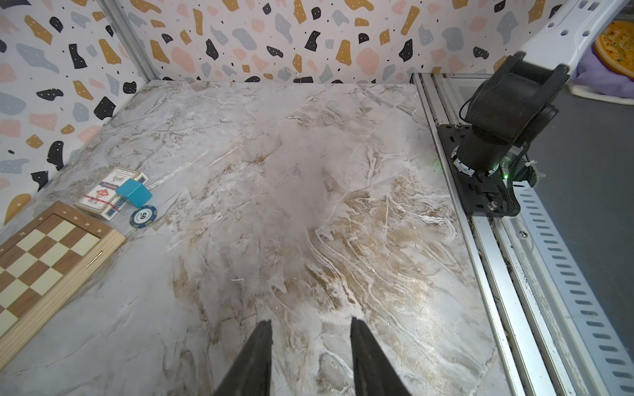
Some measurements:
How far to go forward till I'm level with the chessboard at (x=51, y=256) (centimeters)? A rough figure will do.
17 centimeters

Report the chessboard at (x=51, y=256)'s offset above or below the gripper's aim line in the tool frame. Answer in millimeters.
down by 95 millimeters

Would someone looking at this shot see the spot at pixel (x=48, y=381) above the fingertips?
no

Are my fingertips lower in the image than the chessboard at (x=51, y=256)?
yes

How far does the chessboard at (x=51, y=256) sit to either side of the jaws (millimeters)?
left by 337 millimeters

